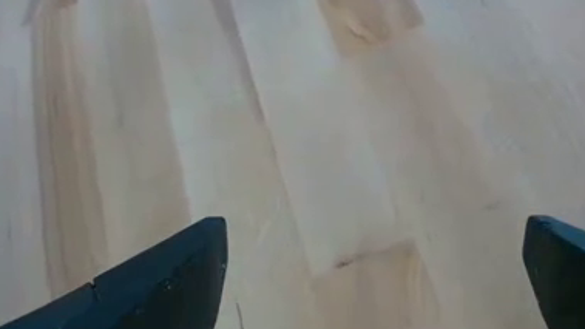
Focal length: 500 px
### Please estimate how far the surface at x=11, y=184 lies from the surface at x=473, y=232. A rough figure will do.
It's about 23 cm.

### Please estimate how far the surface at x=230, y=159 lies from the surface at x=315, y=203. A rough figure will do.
It's about 5 cm.

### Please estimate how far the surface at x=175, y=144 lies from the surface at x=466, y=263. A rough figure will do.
It's about 15 cm.

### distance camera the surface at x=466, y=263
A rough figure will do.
Maybe 19 cm.

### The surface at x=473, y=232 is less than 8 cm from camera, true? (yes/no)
No

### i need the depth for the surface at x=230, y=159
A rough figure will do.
I'd estimate 24 cm.

